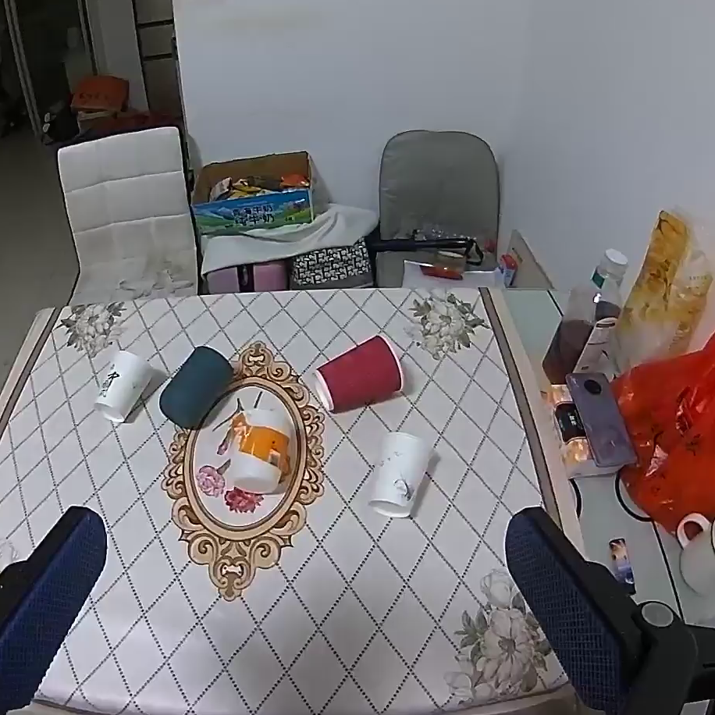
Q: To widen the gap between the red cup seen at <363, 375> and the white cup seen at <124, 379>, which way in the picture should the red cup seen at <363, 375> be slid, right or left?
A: Right
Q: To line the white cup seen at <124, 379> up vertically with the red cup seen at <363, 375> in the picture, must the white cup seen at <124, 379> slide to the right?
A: Yes
